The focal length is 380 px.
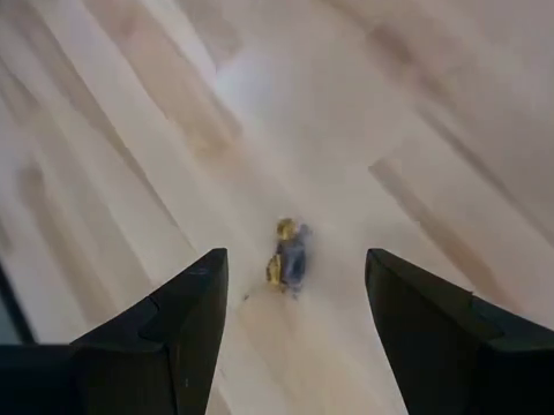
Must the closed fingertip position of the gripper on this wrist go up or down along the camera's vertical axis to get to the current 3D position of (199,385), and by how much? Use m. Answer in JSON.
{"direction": "down", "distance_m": 0.018}

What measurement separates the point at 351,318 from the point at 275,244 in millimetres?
68

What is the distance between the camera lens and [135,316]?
66 mm

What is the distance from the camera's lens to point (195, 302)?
0.233ft

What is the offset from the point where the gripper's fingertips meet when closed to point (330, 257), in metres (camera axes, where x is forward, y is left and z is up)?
(0.129, -0.025, -0.013)

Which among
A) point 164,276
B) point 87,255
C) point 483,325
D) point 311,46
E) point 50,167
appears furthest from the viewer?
point 50,167

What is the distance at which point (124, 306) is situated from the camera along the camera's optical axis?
303 millimetres

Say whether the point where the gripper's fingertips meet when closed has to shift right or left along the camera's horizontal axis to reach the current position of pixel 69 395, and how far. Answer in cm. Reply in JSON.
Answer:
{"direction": "left", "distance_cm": 2.8}

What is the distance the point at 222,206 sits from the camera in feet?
0.890

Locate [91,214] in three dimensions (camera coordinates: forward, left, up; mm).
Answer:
(324, 162, -7)

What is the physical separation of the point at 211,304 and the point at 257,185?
0.598 feet

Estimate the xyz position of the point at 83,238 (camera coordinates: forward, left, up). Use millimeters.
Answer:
(327, 170, -27)

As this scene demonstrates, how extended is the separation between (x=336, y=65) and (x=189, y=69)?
11.7 centimetres

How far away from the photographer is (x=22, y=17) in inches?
15.05

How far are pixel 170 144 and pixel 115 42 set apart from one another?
0.116 metres

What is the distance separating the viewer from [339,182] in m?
0.239

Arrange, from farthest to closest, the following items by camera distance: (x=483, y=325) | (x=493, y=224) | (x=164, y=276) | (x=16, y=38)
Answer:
(x=16, y=38), (x=164, y=276), (x=493, y=224), (x=483, y=325)

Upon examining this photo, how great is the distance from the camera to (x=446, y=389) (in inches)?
2.77

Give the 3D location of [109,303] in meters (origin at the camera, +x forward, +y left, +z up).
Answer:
(0.310, 0.140, -0.080)

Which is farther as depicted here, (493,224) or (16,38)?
(16,38)

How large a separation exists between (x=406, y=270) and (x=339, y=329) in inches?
6.13

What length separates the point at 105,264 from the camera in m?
0.314

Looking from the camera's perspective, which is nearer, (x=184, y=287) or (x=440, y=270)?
(x=184, y=287)

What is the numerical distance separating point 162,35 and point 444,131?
0.231 metres

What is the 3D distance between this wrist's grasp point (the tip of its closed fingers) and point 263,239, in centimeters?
14.9

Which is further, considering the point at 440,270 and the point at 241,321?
the point at 241,321

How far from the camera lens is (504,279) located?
0.201m
